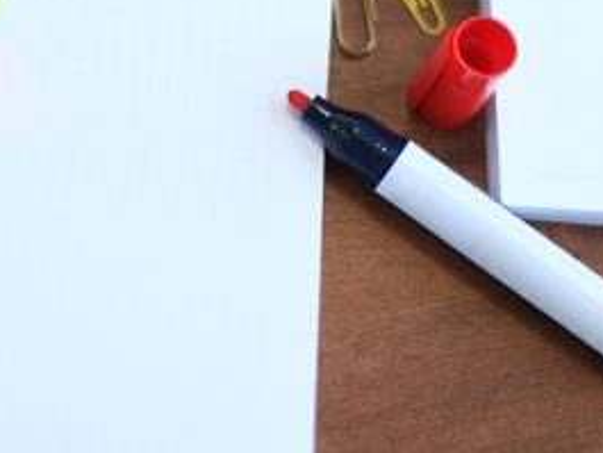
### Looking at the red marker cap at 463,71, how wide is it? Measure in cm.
1.9 cm

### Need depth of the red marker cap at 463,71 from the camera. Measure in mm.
496 mm

